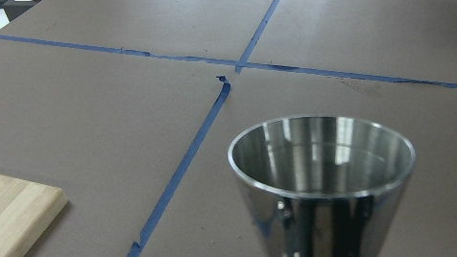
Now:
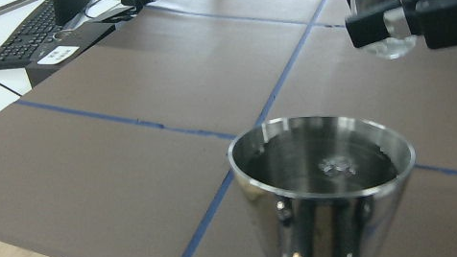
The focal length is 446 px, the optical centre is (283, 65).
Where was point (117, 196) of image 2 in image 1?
[103, 121]
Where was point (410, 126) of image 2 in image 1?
[410, 44]
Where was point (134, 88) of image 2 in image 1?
[118, 18]
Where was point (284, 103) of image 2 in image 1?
[277, 27]
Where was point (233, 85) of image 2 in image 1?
[223, 12]
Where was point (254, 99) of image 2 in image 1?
[245, 24]
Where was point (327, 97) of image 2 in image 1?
[323, 19]
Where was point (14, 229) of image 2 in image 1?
out of view
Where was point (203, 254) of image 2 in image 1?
[195, 173]
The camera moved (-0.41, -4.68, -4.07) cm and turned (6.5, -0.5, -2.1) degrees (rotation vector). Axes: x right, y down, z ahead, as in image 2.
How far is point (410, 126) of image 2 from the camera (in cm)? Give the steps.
In image 1: (410, 44)
Lens distortion: small
Corrected for the turn = (410, 44) rotated by (-6.5, 0.5, 2.1) degrees = (414, 99)
Shift in y = 99 - 126 = -27 px
Pixels from centre = 99 - 65 = 34 px
Depth = (focal length × move down - pixels from centre × move ahead) / shift = (446 × (-4.68) - 34 × (-4.07)) / (-27) = (-2087.28 - (-138.38)) / (-27) = -1948.9 / (-27) = 72.2 cm
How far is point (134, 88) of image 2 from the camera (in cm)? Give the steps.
In image 1: (118, 18)
Lens distortion: small
Corrected for the turn = (118, 18) rotated by (-6.5, 0.5, 2.1) degrees = (124, 63)
Shift in y = 63 - 88 = -25 px
Pixels from centre = 63 - 65 = -2 px
Depth = (focal length × move down - pixels from centre × move ahead) / shift = (446 × (-4.68) - (-2) × (-4.07)) / (-25) = (-2087.28 - 8.14) / (-25) = -2095.42 / (-25) = 83.8 cm
